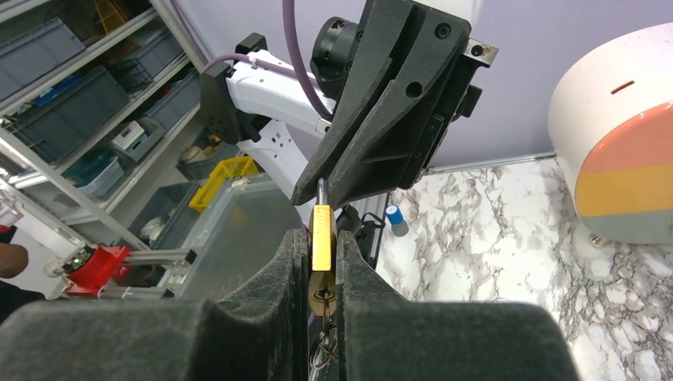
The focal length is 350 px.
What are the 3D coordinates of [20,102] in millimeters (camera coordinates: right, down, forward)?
(-1466, -414, 1571)

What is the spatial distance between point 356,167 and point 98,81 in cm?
223.5

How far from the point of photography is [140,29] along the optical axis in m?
2.287

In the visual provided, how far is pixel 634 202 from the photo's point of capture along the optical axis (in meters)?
0.423

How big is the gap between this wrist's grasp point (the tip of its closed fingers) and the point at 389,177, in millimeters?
73

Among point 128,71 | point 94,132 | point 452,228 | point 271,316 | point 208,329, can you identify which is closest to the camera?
point 208,329

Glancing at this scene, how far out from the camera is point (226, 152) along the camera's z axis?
275.9 centimetres

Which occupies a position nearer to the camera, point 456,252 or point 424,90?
point 424,90

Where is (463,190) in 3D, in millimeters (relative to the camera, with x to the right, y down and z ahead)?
(255, -3, 703)

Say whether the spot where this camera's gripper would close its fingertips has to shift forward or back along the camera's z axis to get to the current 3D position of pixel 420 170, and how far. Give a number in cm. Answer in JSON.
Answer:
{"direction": "forward", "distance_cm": 6.3}

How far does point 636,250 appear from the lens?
0.494 metres

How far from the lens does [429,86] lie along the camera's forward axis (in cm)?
17.4

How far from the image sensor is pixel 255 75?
1.250 ft

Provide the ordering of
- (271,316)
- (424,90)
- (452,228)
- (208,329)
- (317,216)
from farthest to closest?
(452,228) > (424,90) > (317,216) > (271,316) > (208,329)

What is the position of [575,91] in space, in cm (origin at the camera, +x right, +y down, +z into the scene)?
(31.9, -13.6, 45.9)

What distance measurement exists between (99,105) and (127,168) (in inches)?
15.24

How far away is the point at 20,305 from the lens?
2.836 ft

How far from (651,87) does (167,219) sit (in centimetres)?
260.0

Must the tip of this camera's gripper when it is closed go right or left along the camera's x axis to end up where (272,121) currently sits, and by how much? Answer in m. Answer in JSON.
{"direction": "left", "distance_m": 0.085}

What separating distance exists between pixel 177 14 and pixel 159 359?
2.608 ft

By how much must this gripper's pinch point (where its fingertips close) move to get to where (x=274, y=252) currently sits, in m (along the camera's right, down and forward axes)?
(-0.144, 0.121, 0.650)

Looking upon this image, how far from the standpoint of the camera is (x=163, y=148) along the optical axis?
2.240 metres

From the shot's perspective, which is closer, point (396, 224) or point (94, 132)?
point (396, 224)

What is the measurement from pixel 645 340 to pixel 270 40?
2.496ft

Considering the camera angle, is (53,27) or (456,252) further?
(53,27)

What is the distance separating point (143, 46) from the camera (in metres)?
2.226

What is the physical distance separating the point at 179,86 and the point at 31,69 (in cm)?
85.9
